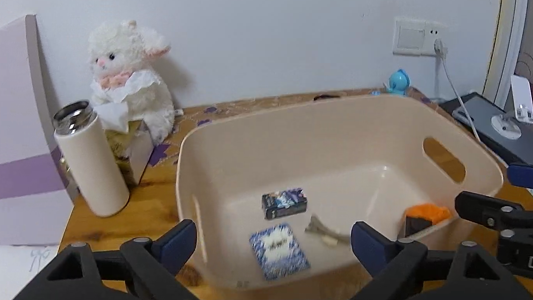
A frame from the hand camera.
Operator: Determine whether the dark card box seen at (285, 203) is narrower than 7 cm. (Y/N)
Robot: Y.
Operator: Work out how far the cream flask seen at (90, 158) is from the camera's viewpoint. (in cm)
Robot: 30.2 cm.
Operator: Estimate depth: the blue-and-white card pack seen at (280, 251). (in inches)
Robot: 11.2 in.
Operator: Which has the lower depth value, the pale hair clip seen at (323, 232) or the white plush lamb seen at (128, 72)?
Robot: The pale hair clip.
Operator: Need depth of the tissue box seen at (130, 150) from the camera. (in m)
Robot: 0.391 m.
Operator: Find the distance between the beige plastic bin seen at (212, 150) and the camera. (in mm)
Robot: 320 mm.
